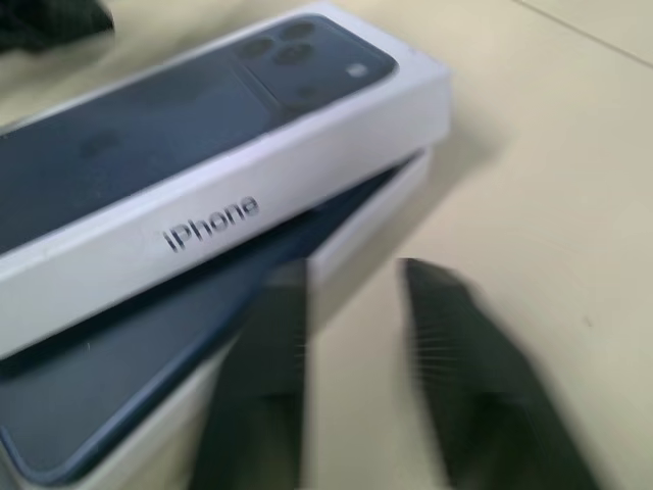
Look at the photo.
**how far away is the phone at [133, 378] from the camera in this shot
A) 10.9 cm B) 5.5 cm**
A

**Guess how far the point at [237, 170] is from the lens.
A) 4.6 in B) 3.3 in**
A

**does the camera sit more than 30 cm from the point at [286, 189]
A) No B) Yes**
A

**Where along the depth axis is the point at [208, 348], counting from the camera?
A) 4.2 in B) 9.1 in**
A

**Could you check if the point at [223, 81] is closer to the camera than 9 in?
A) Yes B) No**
A

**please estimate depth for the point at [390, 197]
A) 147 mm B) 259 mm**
A

